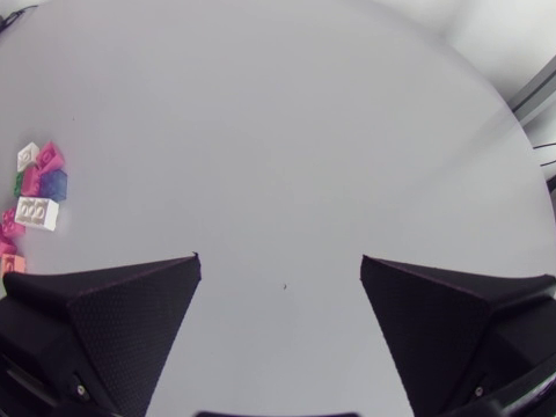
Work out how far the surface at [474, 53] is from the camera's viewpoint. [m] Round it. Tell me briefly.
The surface at [474, 53] is at a depth of 0.49 m.
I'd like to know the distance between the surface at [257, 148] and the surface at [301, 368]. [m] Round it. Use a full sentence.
A straight line from the surface at [257, 148] to the surface at [301, 368] would be 0.23 m long.
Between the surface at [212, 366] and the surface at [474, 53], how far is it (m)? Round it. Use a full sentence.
The Euclidean distance from the surface at [474, 53] to the surface at [212, 366] measures 0.89 m.
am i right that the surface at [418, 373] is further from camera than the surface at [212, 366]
No.
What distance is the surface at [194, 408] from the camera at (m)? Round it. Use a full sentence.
The z-distance from the camera to the surface at [194, 408] is 0.19 m.
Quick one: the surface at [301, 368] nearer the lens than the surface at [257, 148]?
Yes.
